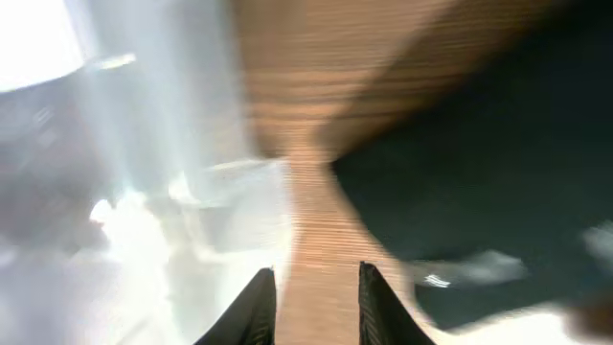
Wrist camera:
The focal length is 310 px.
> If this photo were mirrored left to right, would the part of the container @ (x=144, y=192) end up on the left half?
no
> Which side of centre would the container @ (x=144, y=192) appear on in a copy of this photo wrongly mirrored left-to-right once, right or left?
right
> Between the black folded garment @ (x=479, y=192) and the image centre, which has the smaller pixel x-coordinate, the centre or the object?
the centre
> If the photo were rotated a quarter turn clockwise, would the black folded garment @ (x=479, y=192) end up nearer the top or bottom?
bottom
